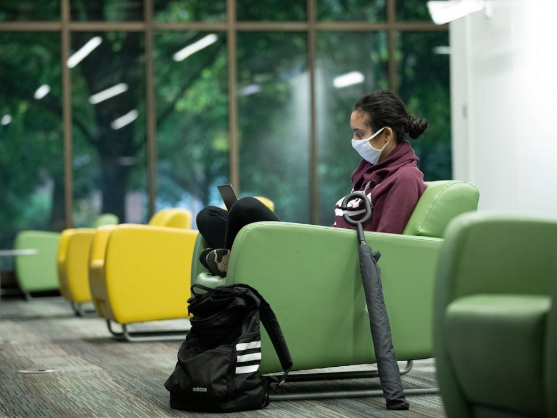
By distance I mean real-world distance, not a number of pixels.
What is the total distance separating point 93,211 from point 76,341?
28.3ft

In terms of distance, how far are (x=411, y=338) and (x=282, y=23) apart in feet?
43.2

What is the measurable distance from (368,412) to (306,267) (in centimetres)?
66

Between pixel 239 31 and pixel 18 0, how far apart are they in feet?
8.07

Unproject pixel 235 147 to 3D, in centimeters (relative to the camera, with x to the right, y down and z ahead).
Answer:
(-47, -68, 1874)

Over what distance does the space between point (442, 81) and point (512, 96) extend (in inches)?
296

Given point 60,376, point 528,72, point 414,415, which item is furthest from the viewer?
point 528,72

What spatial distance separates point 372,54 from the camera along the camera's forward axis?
19.2m

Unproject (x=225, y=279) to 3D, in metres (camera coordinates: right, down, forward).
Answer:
(-0.19, 0.25, 5.97)

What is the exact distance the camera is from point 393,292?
5970 mm

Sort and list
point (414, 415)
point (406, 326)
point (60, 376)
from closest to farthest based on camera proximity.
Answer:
point (414, 415) < point (406, 326) < point (60, 376)

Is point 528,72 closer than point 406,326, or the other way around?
point 406,326

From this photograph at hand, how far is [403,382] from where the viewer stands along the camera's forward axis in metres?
6.38

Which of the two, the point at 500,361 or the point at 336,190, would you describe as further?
the point at 336,190

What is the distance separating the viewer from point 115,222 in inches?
660

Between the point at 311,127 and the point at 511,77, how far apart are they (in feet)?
24.0

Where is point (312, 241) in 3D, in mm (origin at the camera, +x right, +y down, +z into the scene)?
(116, 110, 5718)

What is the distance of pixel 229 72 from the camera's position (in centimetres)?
1869

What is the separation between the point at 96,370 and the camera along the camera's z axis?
7421 mm

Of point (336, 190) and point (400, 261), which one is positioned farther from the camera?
point (336, 190)

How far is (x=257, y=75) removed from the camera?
18.8 m

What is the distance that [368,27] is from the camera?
1908 cm

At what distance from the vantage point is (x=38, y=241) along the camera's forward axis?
1760 cm
